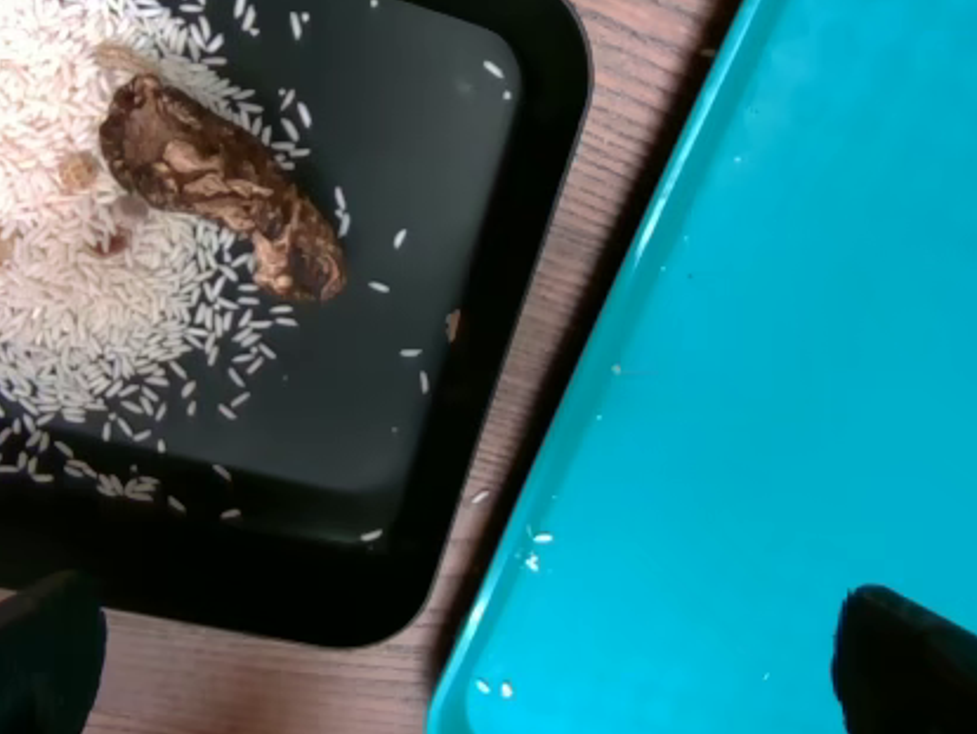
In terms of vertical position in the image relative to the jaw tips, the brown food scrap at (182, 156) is further up.
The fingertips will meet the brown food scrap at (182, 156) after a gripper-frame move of 71 millimeters left, 31 millimeters up and 118 millimeters forward.
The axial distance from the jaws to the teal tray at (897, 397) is 151 millimeters.
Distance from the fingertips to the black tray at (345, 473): 155 millimeters.
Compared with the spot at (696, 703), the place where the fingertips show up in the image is higher.
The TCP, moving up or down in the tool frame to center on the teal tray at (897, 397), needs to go 56 millimeters down.
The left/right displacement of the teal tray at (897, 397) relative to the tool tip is 143 millimeters right.
